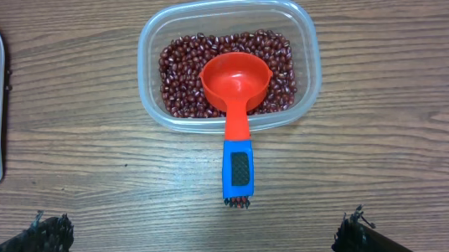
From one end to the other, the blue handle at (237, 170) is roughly 42 mm.
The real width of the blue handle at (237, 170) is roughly 23 mm.
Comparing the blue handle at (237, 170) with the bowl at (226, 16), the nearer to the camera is the blue handle.
